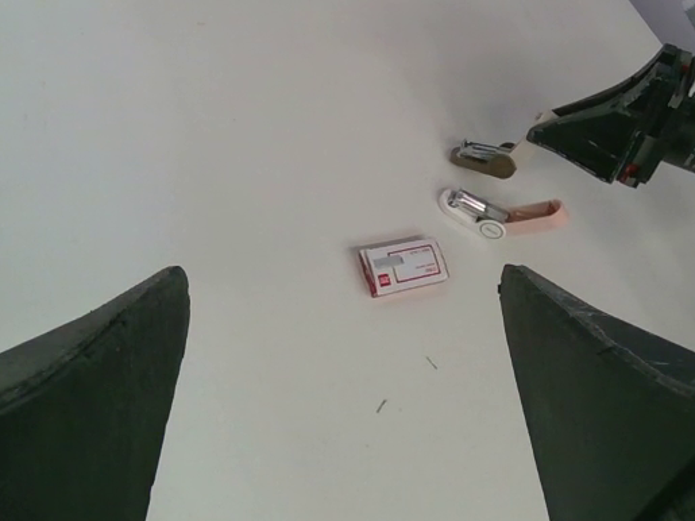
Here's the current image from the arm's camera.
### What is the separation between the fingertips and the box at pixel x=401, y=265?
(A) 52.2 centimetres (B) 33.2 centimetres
(B)

